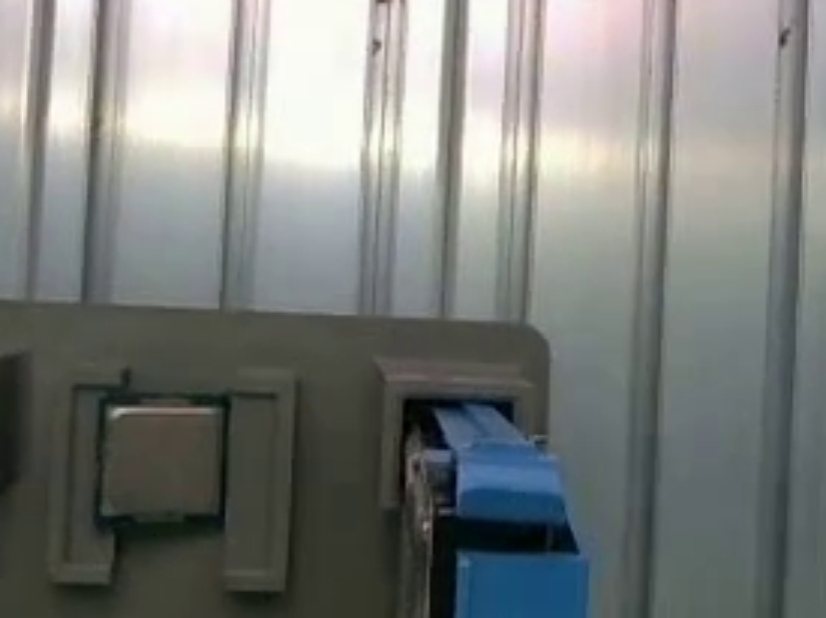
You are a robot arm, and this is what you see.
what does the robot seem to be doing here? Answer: handling computer parts on a fixture
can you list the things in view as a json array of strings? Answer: ["square metal-topped chip", "grey holder plate", "blue and black part in a slot", "ridged metallic surface"]
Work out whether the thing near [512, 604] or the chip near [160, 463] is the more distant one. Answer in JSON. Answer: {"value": "chip"}
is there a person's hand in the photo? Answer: no, there's no hand in view.
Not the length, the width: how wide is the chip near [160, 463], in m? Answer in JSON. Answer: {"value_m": 0.033}
